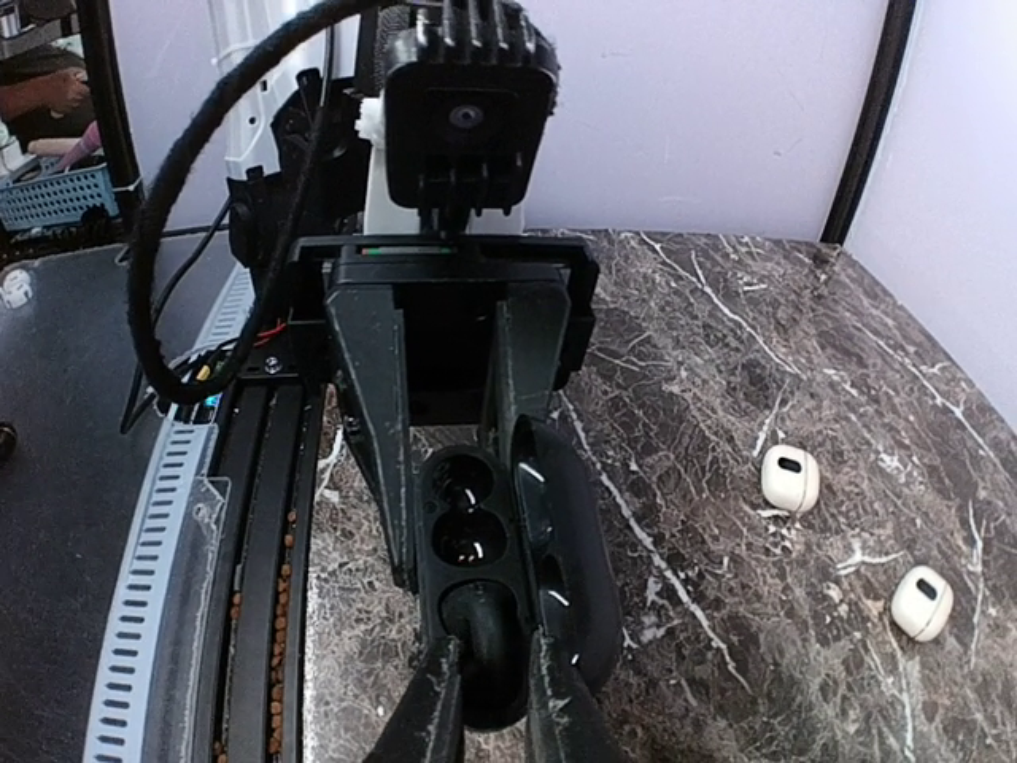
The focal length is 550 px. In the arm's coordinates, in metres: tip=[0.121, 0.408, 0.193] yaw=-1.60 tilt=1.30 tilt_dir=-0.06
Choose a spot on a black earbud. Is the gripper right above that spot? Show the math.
Black earbud: at (488, 622)
Spot straight below the gripper: (495, 660)
Gap right in the image: about -0.001 m
Gap up in the image: about 0.008 m
Image right, in the arm's axes = (cos(yaw), sin(yaw)) = (cos(-1.60), sin(-1.60)) = (-0.029, -1.000)
Image up, in the arm's axes = (-sin(yaw), cos(yaw)) = (1.000, -0.029)
Move = gap right * image right + gap up * image up = -0.001 * (-0.029, -1.000) + 0.008 * (1.000, -0.029) = (0.008, 0.001) m
New position = tip + move = (0.121, 0.408) + (0.008, 0.001) = (0.129, 0.409) m
Length of the move = sqrt(0.008^2 + 0.001^2) = 0.008 m
Lined up (within 0.02 m)? 0.008 < 0.02, so yes
